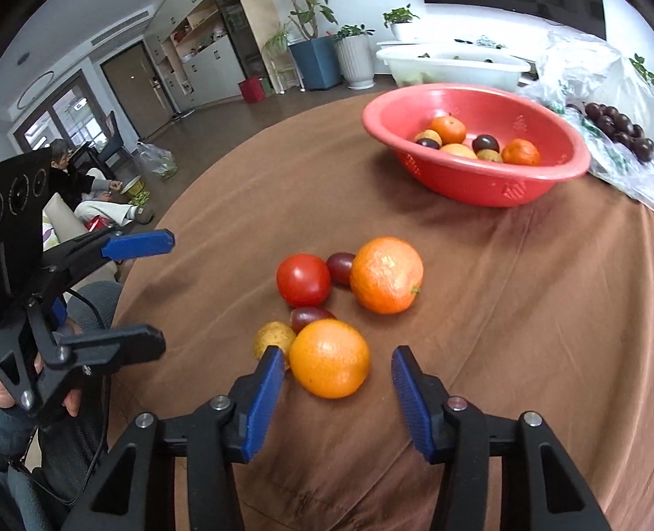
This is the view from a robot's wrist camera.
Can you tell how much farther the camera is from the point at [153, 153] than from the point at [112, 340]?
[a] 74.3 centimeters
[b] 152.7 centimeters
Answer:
[b]
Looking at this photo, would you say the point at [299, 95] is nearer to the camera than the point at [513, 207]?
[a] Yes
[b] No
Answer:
[b]
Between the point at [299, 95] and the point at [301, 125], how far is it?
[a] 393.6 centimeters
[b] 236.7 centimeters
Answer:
[b]
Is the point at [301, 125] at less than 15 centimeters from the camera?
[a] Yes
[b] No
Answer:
[b]
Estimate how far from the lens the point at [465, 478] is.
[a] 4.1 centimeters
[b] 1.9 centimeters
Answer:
[a]
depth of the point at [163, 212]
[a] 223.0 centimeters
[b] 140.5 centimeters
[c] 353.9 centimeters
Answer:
[b]
